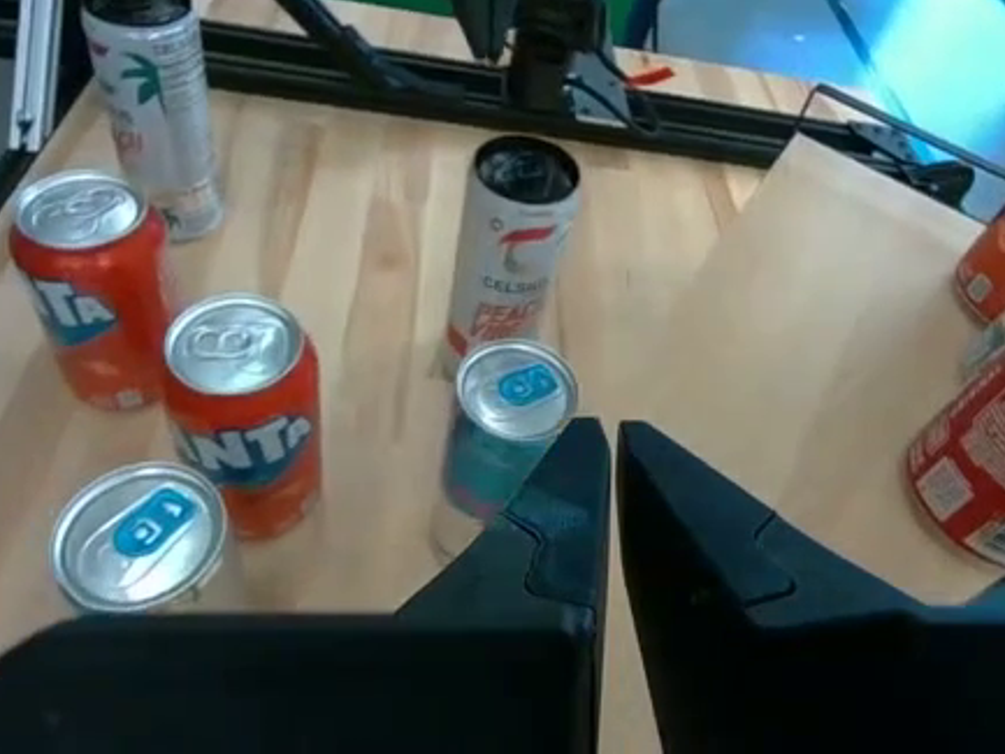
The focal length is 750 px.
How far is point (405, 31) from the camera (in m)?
0.751
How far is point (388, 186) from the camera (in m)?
0.585
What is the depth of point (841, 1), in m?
3.305
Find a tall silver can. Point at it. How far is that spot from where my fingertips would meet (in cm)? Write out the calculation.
Where the fingertips would meet: pixel (628, 457), depth ≈ 10.9 cm
Tall silver can: pixel (138, 15), depth ≈ 39.9 cm
Forward = object depth − fingertip depth = 39.9 − 10.9 = 29.0 cm
Right of the fingertips ≈ -23.4 cm
Down from the fingertips ≈ -18.7 cm
Total distance = √(forward² + right² + down²) = √(29.0² + (-23.4)² + (-18.7)²) = 41.7 cm
